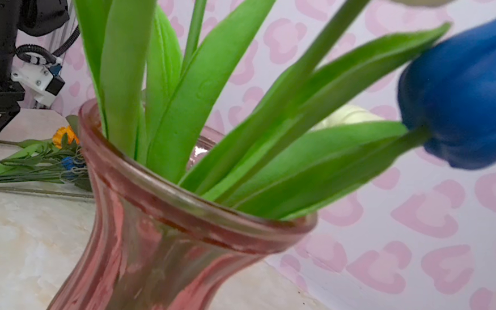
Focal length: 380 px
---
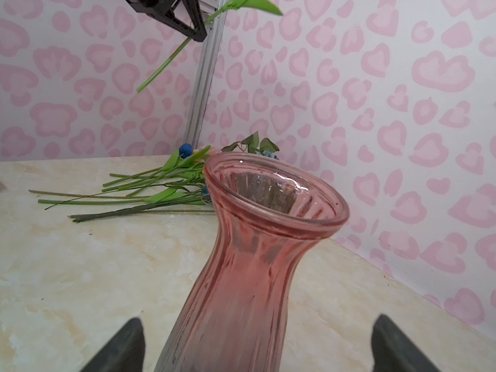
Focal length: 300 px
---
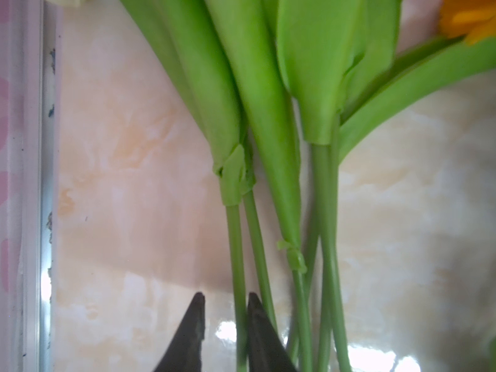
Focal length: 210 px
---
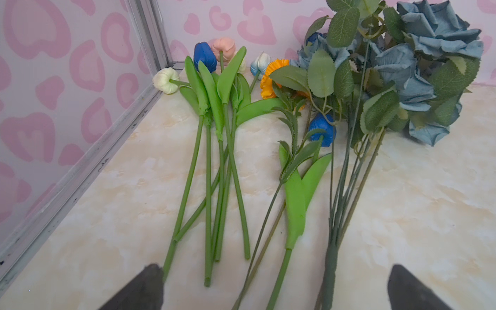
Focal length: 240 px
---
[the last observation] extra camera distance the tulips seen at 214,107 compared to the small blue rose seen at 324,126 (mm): 42
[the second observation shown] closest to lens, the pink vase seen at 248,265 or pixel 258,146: pink vase seen at 248,265
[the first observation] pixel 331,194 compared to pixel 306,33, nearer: pixel 331,194
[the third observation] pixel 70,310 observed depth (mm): 106
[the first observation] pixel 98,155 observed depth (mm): 113
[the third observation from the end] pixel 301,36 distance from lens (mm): 689
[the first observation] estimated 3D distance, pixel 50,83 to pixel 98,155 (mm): 487
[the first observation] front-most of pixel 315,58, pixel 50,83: pixel 315,58
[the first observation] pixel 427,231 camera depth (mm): 579
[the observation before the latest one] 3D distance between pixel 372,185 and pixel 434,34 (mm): 58
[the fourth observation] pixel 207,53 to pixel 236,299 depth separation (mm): 163
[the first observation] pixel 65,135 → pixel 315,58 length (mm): 545
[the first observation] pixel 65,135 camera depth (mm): 558
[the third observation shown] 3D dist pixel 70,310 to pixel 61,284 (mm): 16
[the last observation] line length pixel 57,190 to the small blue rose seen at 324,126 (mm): 342
